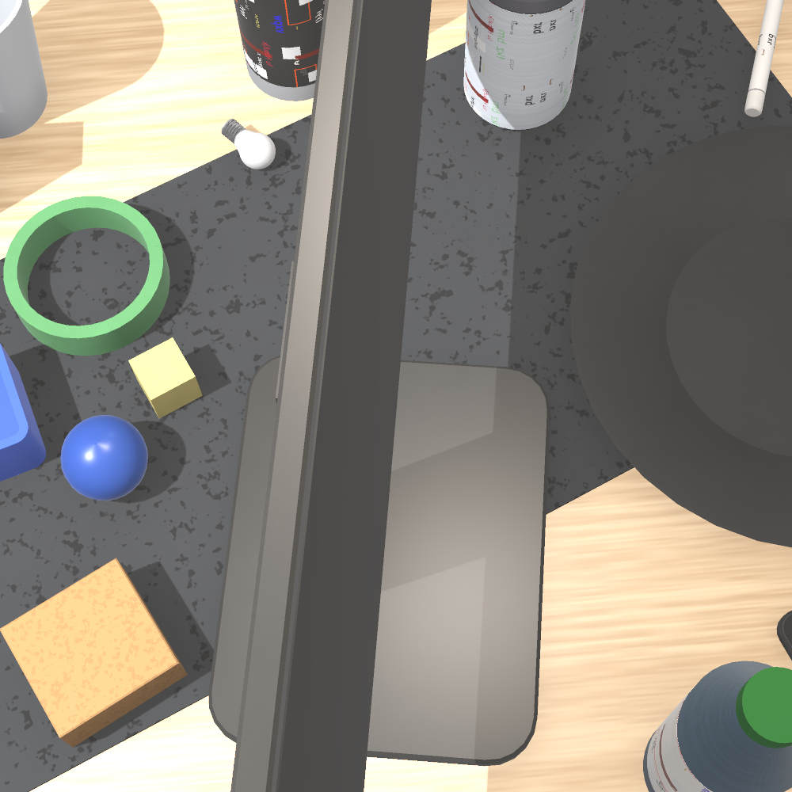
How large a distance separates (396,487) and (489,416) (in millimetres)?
66

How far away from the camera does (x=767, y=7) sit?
2.971 feet

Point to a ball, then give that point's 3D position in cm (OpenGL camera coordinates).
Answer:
(104, 458), at (-15.3, -3.3, -76.0)

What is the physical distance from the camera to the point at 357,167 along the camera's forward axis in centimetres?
38.2

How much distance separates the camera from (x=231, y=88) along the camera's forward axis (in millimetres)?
902

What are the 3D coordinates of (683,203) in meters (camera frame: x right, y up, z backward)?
(0.169, 0.113, -0.850)

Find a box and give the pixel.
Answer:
[93,653]

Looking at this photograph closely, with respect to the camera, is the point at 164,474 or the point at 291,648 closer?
the point at 291,648

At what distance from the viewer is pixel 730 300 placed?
2.734 ft

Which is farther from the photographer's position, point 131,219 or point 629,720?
point 131,219

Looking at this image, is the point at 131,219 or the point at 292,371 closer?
the point at 292,371

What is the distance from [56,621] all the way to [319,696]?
0.400m

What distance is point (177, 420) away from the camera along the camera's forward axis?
32.11 inches

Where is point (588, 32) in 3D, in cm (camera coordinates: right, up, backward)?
(12.1, 22.9, -91.1)

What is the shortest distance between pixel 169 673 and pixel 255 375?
0.175 meters

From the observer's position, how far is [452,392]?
0.808 meters

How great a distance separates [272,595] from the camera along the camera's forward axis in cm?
29.8

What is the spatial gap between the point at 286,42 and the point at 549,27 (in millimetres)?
157

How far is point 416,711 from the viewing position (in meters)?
0.741
